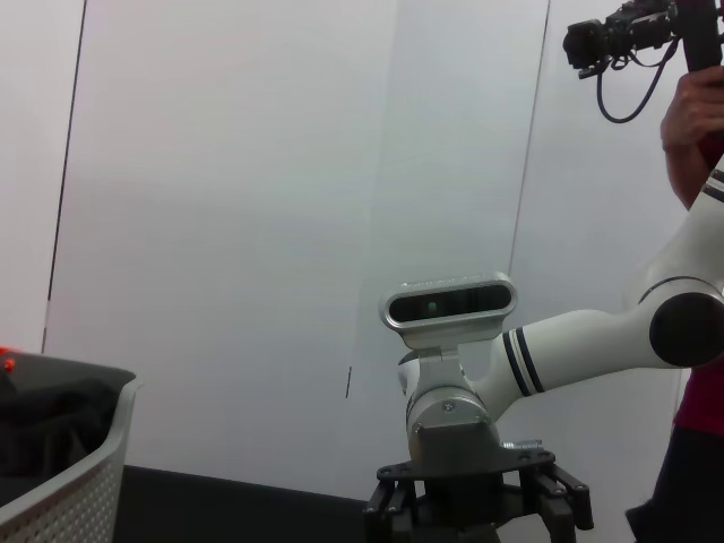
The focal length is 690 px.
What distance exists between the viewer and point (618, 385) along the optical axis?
1068 millimetres

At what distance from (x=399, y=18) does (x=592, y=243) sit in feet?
1.28

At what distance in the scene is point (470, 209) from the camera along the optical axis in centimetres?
90.5

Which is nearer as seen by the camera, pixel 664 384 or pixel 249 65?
pixel 249 65

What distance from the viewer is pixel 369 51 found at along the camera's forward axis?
0.88 m

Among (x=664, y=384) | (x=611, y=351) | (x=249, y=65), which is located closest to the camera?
(x=611, y=351)

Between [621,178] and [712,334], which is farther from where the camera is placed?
[621,178]

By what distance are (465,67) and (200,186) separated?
37.4 centimetres

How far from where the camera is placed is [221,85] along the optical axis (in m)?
0.87

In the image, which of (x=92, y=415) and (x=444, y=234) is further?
(x=444, y=234)

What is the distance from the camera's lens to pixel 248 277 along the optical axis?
88.6cm

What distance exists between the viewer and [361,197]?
35.04 inches

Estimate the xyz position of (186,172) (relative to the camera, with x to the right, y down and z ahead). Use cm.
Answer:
(-21.3, -13.0, 87.5)

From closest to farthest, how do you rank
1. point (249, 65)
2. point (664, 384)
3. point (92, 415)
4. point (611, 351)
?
point (92, 415), point (611, 351), point (249, 65), point (664, 384)

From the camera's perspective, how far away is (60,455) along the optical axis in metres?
0.43

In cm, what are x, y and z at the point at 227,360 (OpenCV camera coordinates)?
(-16.3, 11.0, 88.9)

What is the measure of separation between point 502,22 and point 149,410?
0.68 m

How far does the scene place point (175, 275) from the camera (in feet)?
2.89

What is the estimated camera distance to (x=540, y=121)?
3.042 feet

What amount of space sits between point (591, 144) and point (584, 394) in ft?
1.25

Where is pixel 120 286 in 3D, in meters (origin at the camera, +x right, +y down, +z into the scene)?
(-0.296, 0.015, 0.877)

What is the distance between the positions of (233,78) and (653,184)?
573 mm

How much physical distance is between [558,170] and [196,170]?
0.48m
